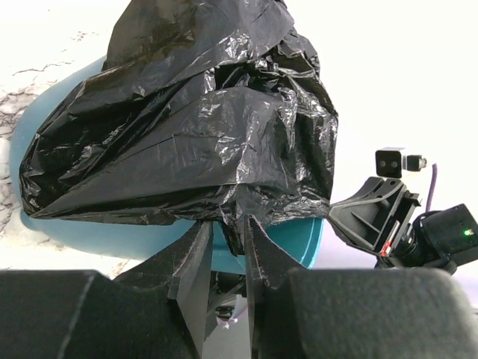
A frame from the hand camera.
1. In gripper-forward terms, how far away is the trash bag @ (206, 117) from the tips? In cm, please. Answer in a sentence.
The approach depth from the fingertips to the trash bag @ (206, 117) is about 3.0 centimetres.
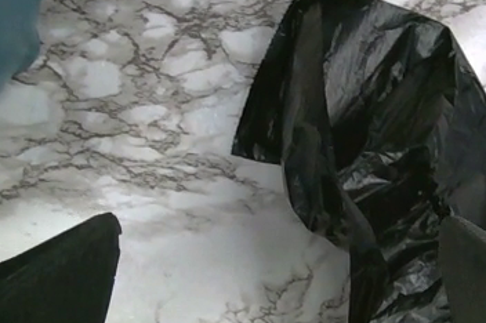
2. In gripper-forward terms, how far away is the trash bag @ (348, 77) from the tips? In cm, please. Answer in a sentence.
The approach depth from the fingertips to the trash bag @ (348, 77) is about 17.3 centimetres.
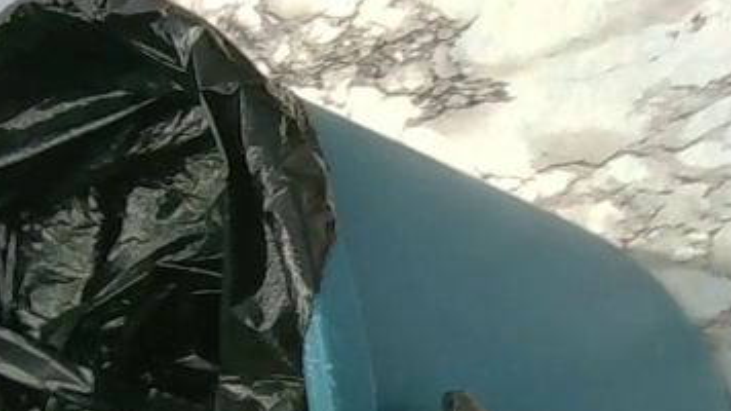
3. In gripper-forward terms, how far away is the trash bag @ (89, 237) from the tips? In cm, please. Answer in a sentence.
The approach depth from the fingertips to the trash bag @ (89, 237) is about 9.7 centimetres.
